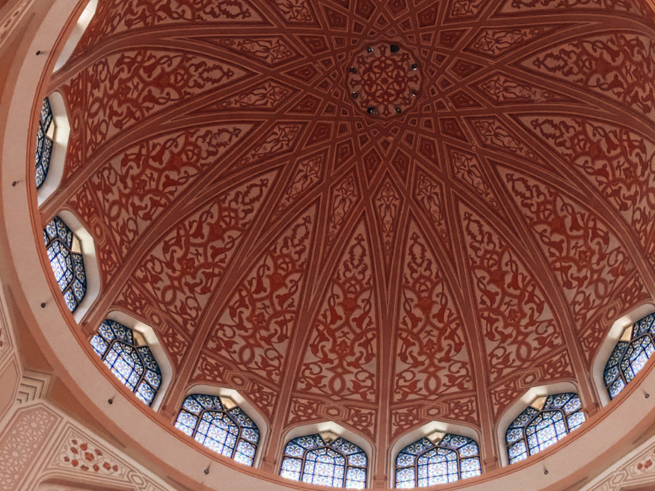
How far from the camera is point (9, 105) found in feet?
28.4

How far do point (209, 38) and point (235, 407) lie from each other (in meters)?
5.22

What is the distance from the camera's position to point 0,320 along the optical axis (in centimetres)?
926

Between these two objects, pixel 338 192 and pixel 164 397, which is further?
pixel 338 192

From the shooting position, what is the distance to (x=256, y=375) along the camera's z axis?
12600mm

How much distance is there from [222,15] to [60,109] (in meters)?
3.12

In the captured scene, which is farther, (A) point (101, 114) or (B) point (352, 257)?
(B) point (352, 257)

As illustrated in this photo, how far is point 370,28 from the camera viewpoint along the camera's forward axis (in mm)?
13386

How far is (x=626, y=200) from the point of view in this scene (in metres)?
12.0

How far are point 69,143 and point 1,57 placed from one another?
2549 millimetres

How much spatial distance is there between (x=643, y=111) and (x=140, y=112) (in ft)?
22.1

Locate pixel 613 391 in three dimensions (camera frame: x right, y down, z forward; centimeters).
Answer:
(368, 187, 1110)

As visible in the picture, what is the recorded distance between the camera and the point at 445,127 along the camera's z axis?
45.5 feet

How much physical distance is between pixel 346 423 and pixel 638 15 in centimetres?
655

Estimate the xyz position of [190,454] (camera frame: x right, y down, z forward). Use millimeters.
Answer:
(-1644, 2504, 10513)

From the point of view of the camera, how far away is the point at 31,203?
9424 millimetres

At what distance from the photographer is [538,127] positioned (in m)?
13.2

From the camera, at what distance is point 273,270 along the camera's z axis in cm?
1346

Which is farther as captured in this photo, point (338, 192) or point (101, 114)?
point (338, 192)

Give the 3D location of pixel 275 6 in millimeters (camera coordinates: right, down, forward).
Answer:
(-736, -3418, 12920)

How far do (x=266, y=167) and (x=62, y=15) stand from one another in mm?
5457
